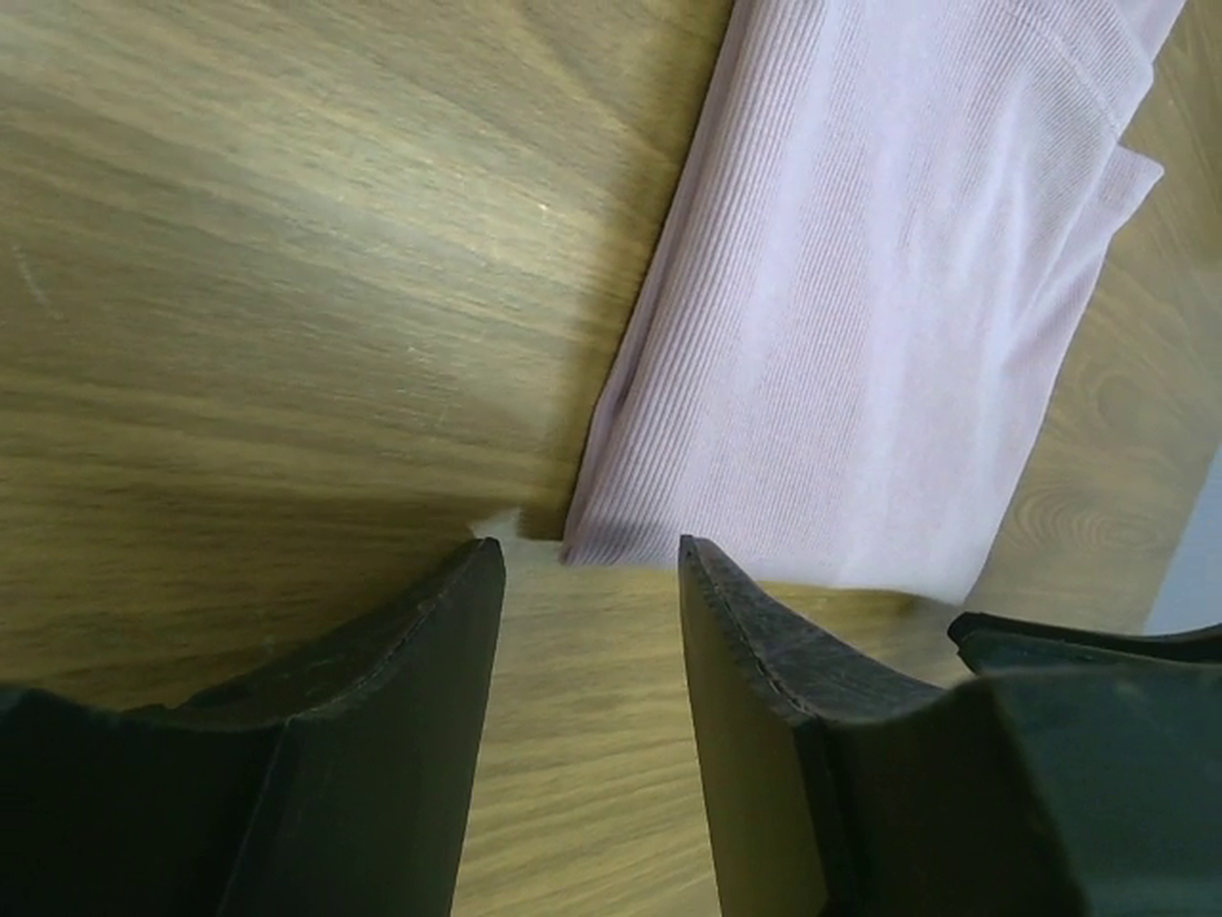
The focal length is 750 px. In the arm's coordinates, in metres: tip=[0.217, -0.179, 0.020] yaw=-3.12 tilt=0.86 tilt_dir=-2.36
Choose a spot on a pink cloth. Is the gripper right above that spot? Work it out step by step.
Pink cloth: pixel (909, 186)
Spot straight below the gripper: (543, 527)
Gap right in the picture ≈ 0.112 m
Gap up in the picture ≈ 0.069 m
Picture right, in the arm's axes = (cos(yaw), sin(yaw)) = (cos(-3.12), sin(-3.12)) = (-1.000, -0.022)
Picture up, in the arm's axes = (-sin(yaw), cos(yaw)) = (0.022, -1.000)
Move = gap right · picture right + gap up · picture up = 0.112 · (-1.000, -0.022) + 0.069 · (0.022, -1.000) = (-0.110, -0.071) m
New position = tip + move = (0.217, -0.179) + (-0.110, -0.071) = (0.107, -0.250) m
Length of the move = √((-0.110)² + (-0.071)²) = 0.131 m
Lined up (within 0.02 m)? 0.131 ≥ 0.02, so no
